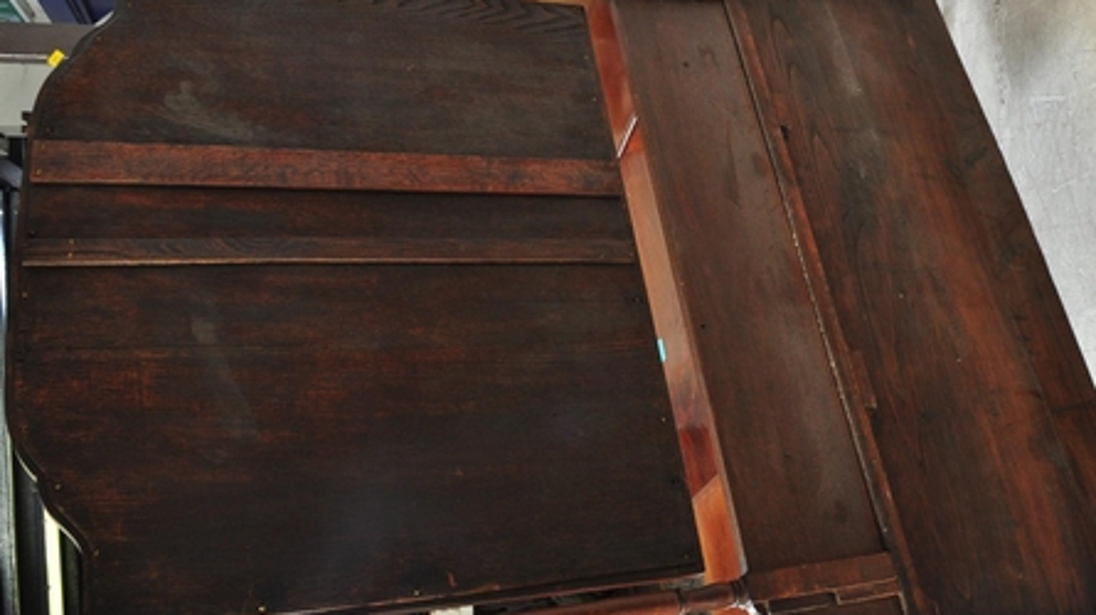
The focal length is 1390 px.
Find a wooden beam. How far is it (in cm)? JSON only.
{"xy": [316, 170], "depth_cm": 153.2}
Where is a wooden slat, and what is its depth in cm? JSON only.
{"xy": [823, 293], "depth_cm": 162.2}
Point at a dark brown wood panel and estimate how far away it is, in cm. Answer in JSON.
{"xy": [949, 313], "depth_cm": 173.0}
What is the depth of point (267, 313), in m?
1.452
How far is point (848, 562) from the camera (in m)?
1.471
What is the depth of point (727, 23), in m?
1.817
